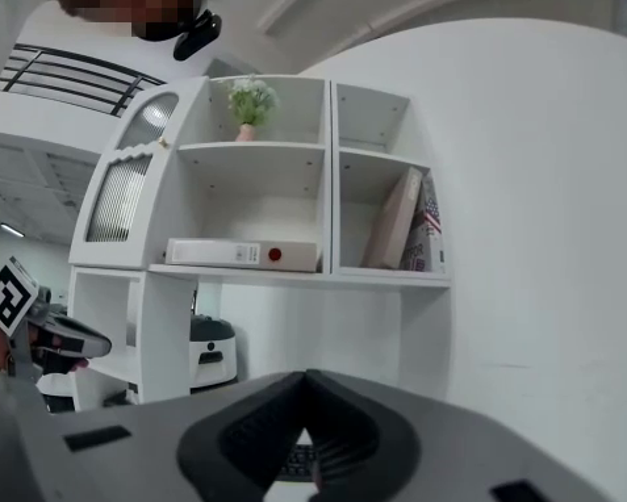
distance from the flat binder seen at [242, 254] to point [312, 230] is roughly 31.9 cm
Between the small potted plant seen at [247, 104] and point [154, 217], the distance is 42.0 cm.
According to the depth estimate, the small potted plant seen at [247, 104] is 51.5 cm from the camera.
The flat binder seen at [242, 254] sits 37.6 cm from the camera.
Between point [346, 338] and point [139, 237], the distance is 80.4 cm.
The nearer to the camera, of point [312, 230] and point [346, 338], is point [312, 230].
